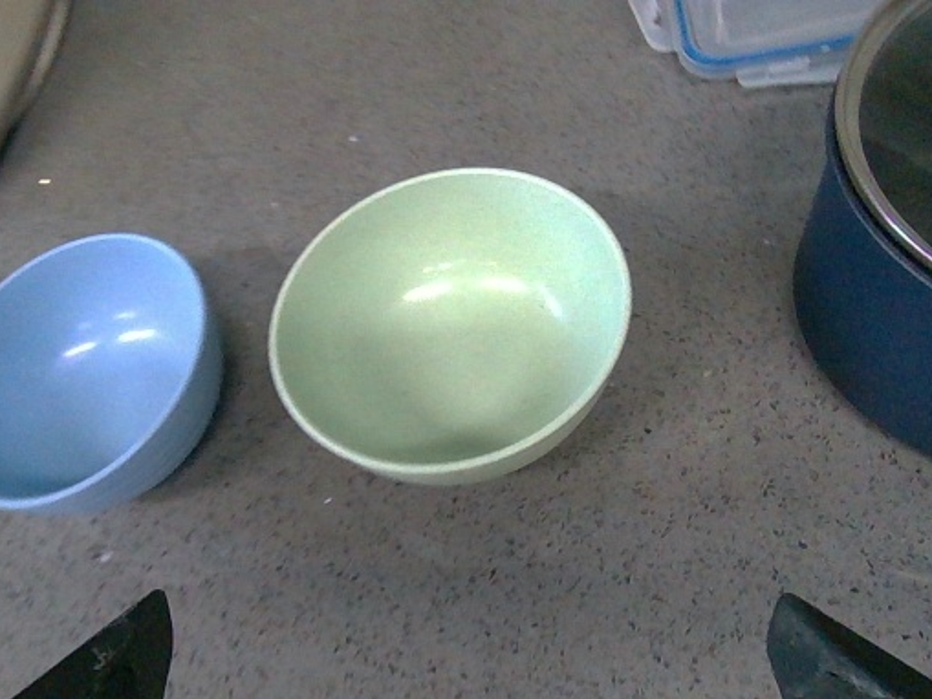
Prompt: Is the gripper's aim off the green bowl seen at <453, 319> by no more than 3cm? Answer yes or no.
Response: no

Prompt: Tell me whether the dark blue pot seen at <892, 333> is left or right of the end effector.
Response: right

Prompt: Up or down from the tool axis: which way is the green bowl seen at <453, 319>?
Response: down

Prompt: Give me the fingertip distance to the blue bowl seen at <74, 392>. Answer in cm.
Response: 30.3

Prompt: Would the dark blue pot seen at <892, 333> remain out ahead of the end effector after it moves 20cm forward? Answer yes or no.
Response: no

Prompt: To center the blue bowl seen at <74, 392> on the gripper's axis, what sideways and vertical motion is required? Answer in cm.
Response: left: 16.4, down: 8.3

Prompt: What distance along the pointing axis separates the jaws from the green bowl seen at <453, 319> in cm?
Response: 23.0

